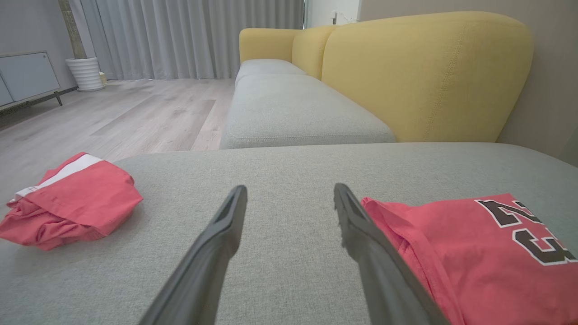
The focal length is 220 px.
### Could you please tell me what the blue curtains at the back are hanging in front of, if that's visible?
The curtains are grey, not blue; what's behind them isn't visible.

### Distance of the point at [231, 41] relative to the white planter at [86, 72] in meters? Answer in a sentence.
The distance separating the white planter at [86, 72] and the point at [231, 41] is roughly 1.93 m.

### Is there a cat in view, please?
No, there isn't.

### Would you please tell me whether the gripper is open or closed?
It's open.

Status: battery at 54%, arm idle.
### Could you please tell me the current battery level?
It's 54%.

